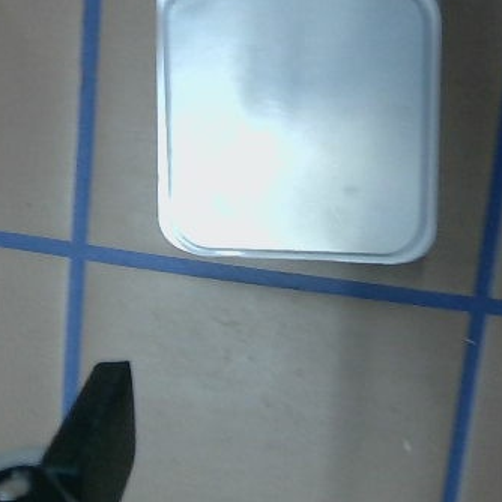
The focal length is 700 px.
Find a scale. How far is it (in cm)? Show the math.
Pixel: (296, 8)
Edge pixels: (158, 64), (438, 69)
Span in the image = sqrt((438 - 158)^2 + (69 - 64)^2) = 280 px
Physical span ≈ 14.9 cm
Depth = focal length * physical span / span in the image = 700 * 14.9 / 280 = 37.2 cm
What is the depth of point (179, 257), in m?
0.425
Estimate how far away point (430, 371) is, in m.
0.439
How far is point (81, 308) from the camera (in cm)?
43.4
